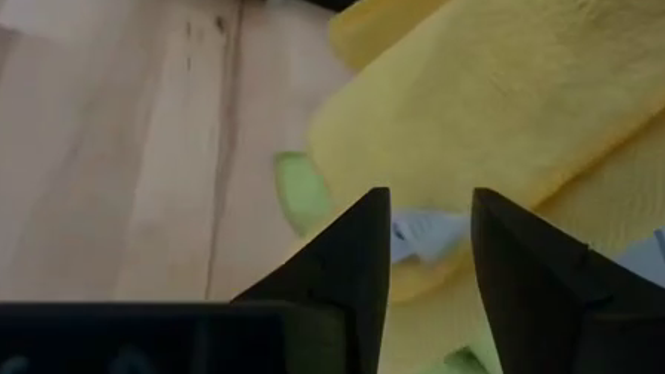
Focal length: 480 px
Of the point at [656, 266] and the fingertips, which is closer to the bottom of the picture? The point at [656, 266] is nearer the bottom of the picture than the fingertips.
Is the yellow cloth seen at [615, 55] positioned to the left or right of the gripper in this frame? Right, as far as I can tell.
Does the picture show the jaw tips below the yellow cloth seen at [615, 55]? Yes.
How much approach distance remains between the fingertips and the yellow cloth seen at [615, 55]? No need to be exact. 3 centimetres more.
